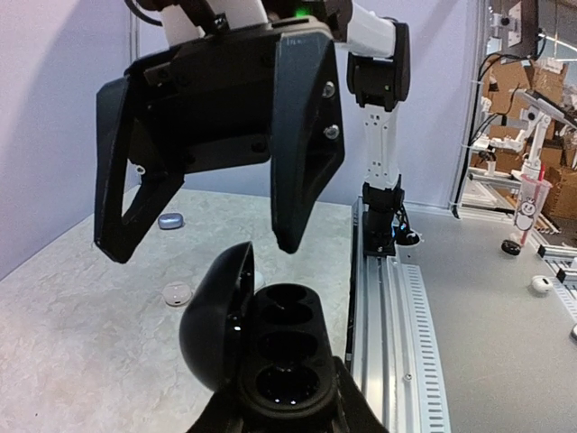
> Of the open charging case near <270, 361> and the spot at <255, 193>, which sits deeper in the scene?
the spot at <255, 193>
